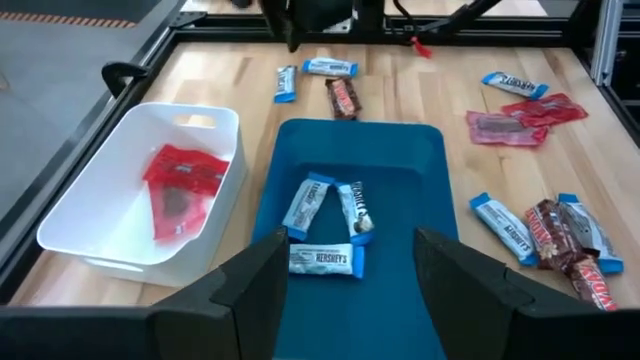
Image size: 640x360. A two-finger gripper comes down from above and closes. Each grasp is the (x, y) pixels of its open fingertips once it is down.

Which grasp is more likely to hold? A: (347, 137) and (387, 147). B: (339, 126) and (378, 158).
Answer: B

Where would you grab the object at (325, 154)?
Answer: [[260, 165], [298, 169]]

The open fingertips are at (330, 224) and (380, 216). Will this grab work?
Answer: Yes

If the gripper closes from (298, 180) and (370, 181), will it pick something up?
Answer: No

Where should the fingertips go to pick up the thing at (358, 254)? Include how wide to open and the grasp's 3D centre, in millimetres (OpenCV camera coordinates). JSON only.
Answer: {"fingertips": [[334, 224], [382, 237]], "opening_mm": 54, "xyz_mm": [39, 53, 358]}

